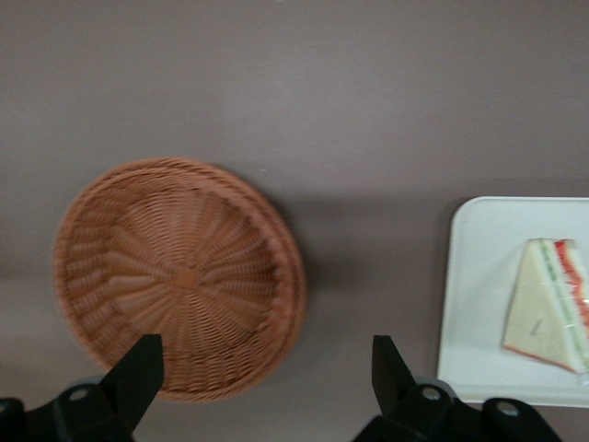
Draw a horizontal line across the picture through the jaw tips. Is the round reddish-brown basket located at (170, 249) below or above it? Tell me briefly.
The round reddish-brown basket located at (170, 249) appears above the jaw tips in the picture.

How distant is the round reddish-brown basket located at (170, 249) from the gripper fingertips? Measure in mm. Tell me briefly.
The separation between the fingertips and the round reddish-brown basket located at (170, 249) measures 308 millimetres.

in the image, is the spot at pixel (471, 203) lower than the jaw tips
No.

